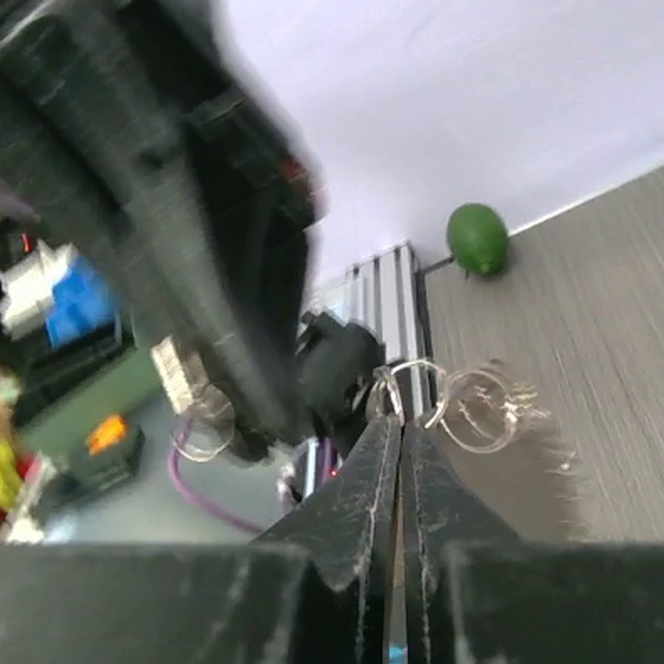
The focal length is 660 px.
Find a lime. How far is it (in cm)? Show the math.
Location: (479, 240)
Edge pixels: (477, 204), (477, 273)
Span in the image = 273 - 204 = 69 px
Real span ≈ 7.2 cm
Depth = focal length · real span / span in the image = 660 · 7.2 / 69 = 68.9 cm
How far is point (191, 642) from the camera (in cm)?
3.3
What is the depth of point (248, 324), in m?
0.183
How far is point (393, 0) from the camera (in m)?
0.631
